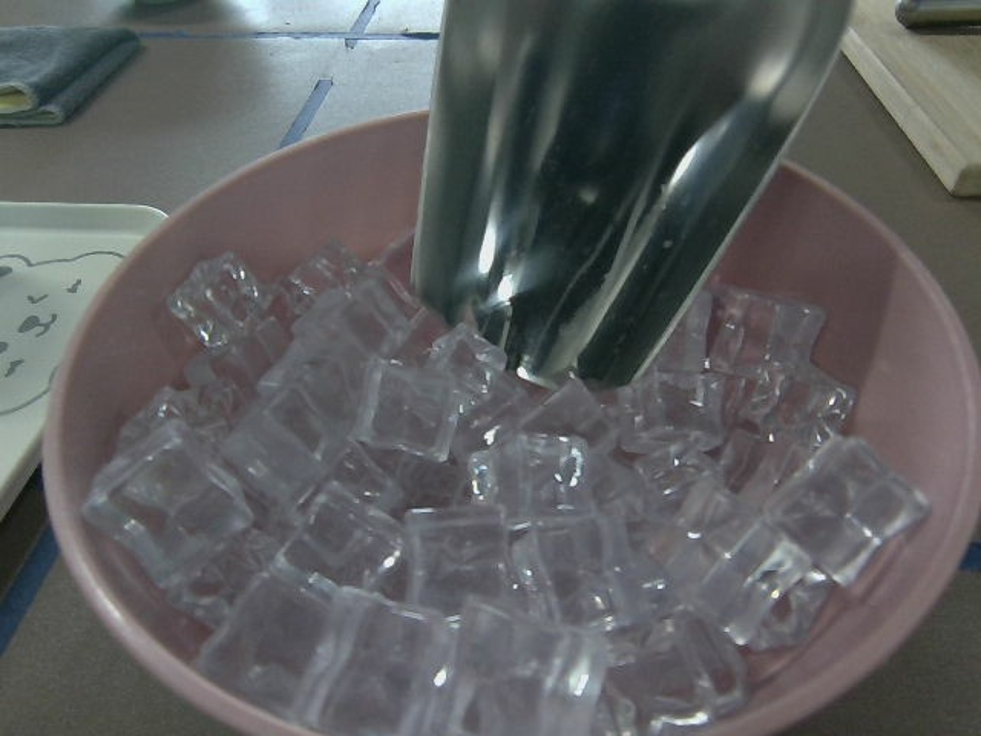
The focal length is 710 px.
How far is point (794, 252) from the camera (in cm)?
20.8
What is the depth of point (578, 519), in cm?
17.3
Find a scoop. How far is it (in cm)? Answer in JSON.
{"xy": [604, 141], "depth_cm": 17.3}
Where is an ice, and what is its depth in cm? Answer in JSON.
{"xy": [843, 505], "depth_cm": 14.6}
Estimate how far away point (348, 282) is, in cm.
22.6
